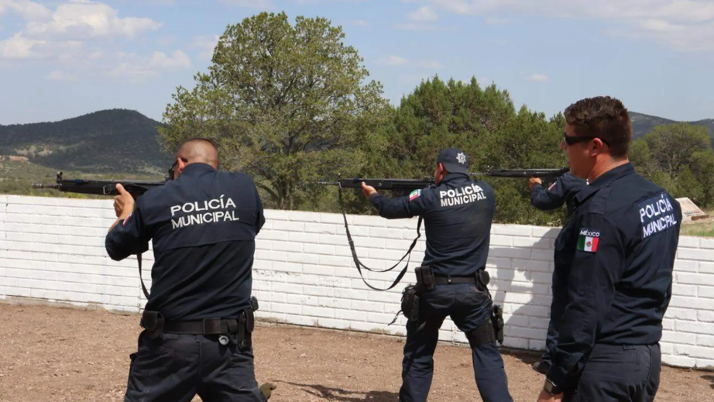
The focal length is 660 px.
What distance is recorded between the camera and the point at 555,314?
113 inches

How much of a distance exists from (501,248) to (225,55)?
30.0 m

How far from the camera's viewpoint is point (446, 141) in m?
32.8

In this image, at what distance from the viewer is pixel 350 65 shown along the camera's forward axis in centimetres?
3625

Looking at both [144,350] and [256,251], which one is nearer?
[144,350]

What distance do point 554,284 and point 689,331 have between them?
5436 mm

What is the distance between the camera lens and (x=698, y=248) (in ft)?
23.9

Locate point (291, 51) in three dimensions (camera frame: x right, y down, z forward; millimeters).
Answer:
(-3446, -7916, 34875)

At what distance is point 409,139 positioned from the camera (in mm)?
34125

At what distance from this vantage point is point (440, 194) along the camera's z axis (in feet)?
17.7

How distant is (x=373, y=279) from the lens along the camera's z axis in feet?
27.8

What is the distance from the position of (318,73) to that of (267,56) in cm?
297

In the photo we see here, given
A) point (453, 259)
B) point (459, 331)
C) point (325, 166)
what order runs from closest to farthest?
1. point (453, 259)
2. point (459, 331)
3. point (325, 166)

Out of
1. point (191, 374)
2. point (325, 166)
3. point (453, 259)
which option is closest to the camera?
point (191, 374)

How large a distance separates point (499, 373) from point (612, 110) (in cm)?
300

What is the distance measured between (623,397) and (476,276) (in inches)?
107

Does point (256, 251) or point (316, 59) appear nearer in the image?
point (256, 251)

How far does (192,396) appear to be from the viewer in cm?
373

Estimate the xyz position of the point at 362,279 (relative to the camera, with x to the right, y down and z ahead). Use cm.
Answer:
(7, 97, 820)

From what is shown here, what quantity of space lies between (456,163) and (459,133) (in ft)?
95.6

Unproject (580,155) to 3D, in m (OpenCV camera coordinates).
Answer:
(0.93, -0.19, 2.76)

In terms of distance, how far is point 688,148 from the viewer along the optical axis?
46375mm

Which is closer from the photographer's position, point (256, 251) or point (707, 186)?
point (256, 251)
